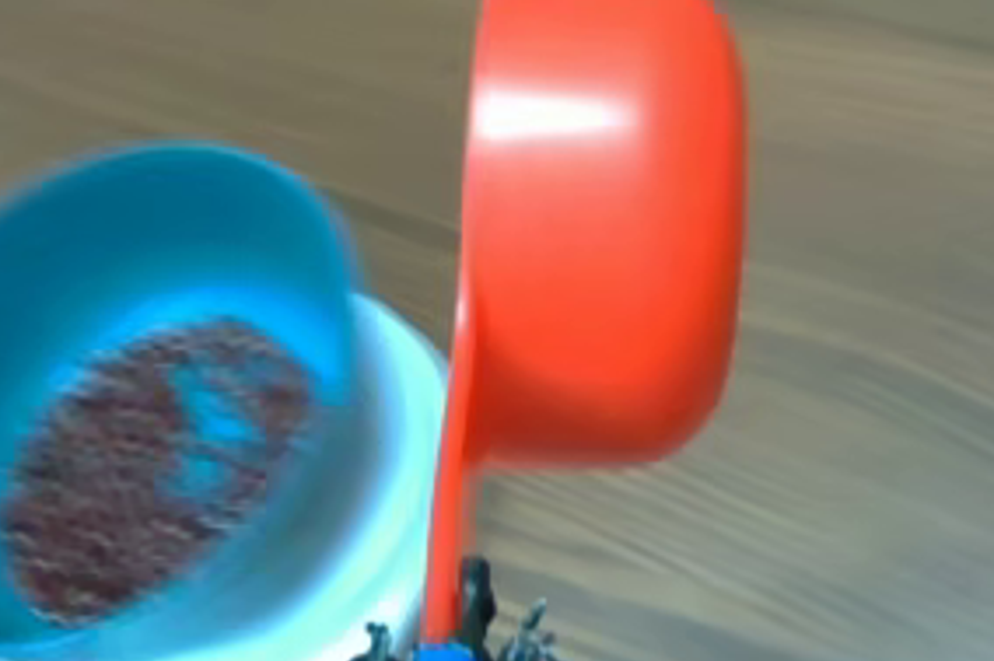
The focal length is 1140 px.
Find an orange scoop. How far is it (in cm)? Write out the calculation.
Position in the image: (603, 197)
Edges: (459, 297), (734, 323)
Size in the image = sqrt((734 - 459)^2 + (323 - 297)^2) = 276 px
Physical size: about 3.0 cm
Depth = focal length * physical size / size in the image = 1140 * 3.0 / 276 = 12.4 cm
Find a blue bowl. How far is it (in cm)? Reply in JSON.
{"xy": [166, 236], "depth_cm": 39.1}
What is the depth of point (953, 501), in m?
0.349
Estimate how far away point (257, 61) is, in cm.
55.6
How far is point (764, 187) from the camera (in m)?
0.437
